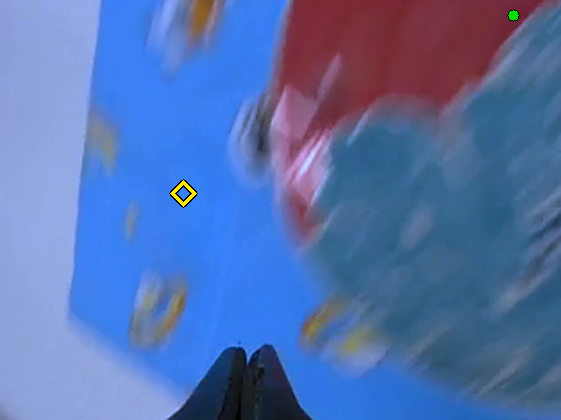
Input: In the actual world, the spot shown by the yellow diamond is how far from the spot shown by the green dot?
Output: Somewhere around 19.1 cm.
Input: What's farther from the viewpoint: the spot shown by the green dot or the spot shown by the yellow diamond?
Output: That's the spot shown by the yellow diamond.
